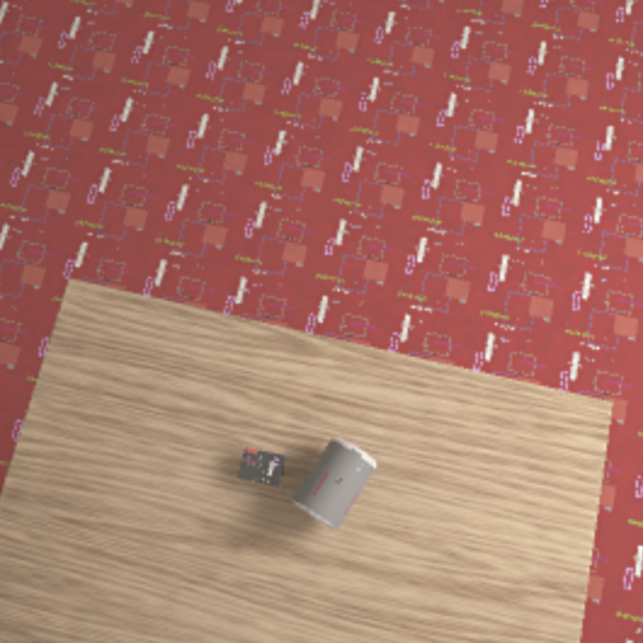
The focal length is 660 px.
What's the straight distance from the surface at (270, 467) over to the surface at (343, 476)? 111 mm
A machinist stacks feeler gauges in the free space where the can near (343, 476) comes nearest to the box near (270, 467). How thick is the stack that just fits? 26 mm
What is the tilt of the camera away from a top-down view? 16 deg
